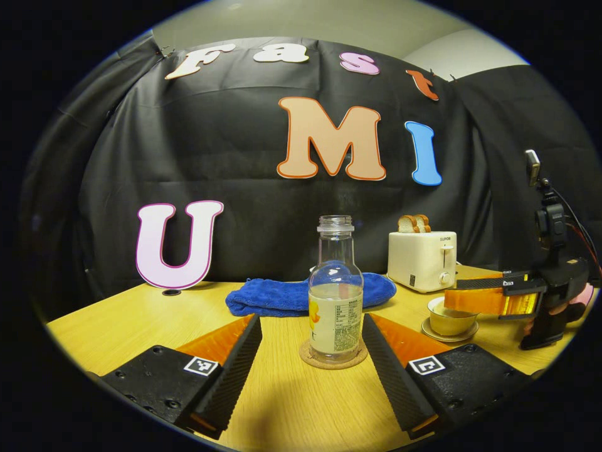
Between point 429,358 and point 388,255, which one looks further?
point 388,255

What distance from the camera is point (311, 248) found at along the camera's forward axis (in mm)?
636

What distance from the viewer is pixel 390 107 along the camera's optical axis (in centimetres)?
64.6

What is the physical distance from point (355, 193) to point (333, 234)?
48.0 cm

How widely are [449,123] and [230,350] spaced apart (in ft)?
4.036

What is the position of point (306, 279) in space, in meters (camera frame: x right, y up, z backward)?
(0.016, -0.198, -0.631)

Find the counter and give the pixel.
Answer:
(118, 330)

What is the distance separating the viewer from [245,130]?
0.575m

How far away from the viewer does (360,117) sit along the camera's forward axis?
60.9cm

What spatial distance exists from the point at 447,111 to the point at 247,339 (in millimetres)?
1289

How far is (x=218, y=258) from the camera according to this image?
60.1 cm

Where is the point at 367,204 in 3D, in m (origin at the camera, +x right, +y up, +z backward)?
(0.225, 0.084, -0.649)

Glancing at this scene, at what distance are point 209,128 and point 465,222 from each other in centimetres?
115.3

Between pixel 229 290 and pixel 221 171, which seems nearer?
pixel 229 290

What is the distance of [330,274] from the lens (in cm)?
18.8

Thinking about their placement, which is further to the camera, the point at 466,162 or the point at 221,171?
the point at 466,162

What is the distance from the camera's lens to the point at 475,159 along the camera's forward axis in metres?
0.705

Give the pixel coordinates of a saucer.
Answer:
(453, 338)

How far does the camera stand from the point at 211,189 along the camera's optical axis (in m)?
0.592
